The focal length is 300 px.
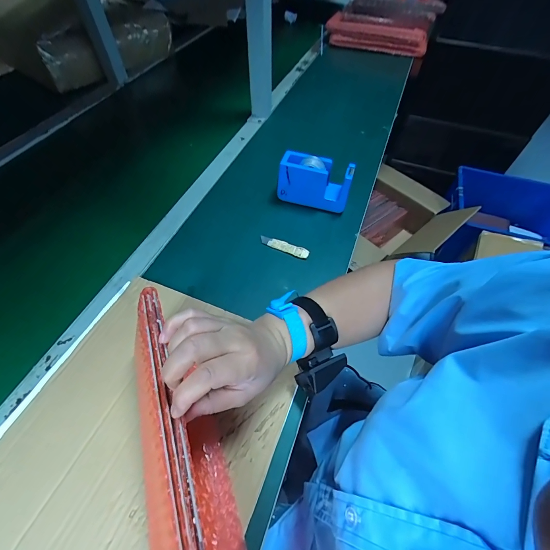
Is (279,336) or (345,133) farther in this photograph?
(345,133)

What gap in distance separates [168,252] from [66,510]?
0.35 meters

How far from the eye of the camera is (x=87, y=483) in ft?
1.02

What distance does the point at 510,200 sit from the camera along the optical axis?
1.46 meters

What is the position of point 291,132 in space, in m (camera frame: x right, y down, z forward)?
(0.066, -0.568, 1.197)

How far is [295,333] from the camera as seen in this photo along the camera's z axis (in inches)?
13.04

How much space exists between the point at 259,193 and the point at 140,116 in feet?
1.92

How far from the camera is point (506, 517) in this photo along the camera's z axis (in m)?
0.16

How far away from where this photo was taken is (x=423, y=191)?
1419mm

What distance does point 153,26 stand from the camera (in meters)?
0.91

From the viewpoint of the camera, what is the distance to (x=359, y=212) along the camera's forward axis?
56.2 centimetres

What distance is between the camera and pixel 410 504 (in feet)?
0.67

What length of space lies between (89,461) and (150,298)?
19.1 cm

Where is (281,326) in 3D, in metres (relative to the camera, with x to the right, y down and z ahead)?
(0.007, 0.056, 0.326)

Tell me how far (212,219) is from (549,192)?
1.62 m

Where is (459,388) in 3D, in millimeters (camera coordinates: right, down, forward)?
(139, 86, 227)

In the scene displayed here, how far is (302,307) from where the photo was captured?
351 mm

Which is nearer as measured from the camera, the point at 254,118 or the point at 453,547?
the point at 453,547

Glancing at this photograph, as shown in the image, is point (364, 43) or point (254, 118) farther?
point (364, 43)

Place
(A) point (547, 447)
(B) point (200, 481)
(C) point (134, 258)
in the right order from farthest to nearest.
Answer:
(C) point (134, 258) → (B) point (200, 481) → (A) point (547, 447)

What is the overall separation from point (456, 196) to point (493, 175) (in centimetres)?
21.0

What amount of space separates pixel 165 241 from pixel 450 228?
44.18 inches

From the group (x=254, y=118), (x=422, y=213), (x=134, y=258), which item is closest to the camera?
(x=134, y=258)
